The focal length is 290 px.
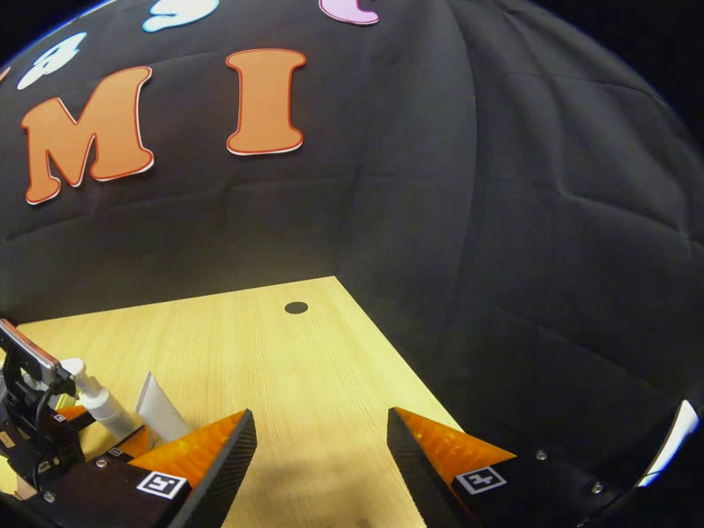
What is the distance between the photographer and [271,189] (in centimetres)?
63.6

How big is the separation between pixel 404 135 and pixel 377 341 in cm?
58.3

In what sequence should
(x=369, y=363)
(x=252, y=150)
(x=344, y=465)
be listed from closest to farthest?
(x=344, y=465), (x=369, y=363), (x=252, y=150)

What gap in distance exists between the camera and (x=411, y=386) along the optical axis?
425 mm

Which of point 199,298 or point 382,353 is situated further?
point 199,298

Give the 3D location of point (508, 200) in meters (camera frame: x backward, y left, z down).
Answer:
(-0.645, -0.413, -0.196)

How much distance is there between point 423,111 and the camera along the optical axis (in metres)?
0.64

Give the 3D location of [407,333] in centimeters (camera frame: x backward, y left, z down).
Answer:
(-90.7, -19.2, 26.0)

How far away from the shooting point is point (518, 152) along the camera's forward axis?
0.58m

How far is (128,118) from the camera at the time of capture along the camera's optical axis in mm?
384

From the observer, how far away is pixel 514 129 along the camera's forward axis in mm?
570

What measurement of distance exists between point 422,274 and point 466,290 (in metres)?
0.15

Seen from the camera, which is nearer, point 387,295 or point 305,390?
point 305,390

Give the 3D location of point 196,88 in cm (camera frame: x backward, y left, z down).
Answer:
(-43.1, 30.9, -45.1)

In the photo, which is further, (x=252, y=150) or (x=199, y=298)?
(x=199, y=298)

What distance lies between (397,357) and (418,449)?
0.43 metres

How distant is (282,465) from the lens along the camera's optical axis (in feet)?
0.87

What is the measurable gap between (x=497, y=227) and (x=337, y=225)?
1.439ft

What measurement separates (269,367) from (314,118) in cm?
62.7

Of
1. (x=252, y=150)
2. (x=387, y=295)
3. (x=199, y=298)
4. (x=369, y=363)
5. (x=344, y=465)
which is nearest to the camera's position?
(x=344, y=465)

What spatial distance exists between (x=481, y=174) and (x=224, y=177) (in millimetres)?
655

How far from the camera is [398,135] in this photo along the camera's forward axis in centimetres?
67.3

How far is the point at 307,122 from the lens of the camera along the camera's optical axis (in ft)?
1.94
